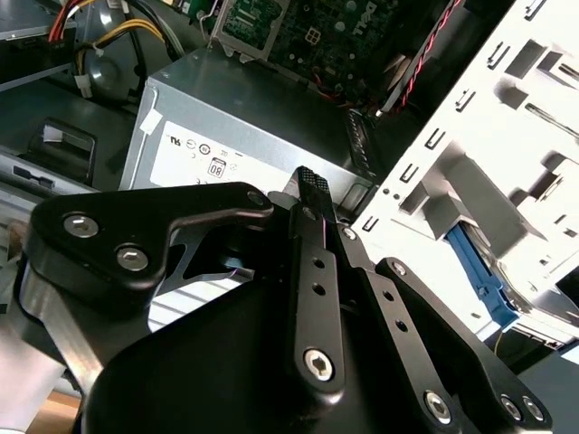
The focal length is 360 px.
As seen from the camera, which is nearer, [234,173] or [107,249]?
[107,249]

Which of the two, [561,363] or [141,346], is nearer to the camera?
[141,346]

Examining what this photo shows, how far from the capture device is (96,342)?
64 millimetres

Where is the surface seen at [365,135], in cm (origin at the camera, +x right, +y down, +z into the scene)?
(6.2, -6.4, 28.7)

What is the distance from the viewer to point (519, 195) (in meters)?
0.379

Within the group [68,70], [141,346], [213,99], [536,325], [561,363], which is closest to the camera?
[141,346]

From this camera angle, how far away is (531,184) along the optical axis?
37.4 centimetres

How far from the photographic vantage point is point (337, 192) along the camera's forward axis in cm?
21.8

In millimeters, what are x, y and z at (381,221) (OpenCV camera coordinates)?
(55, 3, 211)

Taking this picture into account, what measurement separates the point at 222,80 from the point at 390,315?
0.200m

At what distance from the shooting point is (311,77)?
1.033ft

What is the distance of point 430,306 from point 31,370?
0.421m

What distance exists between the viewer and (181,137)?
0.205m

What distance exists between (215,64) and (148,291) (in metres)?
0.225

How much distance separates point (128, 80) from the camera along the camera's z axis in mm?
334

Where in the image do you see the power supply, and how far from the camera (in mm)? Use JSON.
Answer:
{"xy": [243, 136], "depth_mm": 203}

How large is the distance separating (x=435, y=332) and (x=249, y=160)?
0.472 ft

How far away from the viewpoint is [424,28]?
191 millimetres
